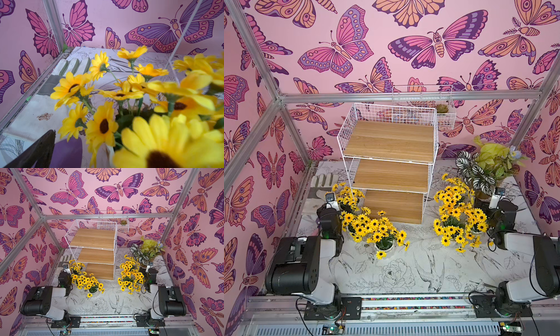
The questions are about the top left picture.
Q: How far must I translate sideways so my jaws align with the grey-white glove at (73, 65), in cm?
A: Left: 9.7 cm.
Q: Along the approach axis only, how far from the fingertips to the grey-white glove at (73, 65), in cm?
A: About 24.7 cm.
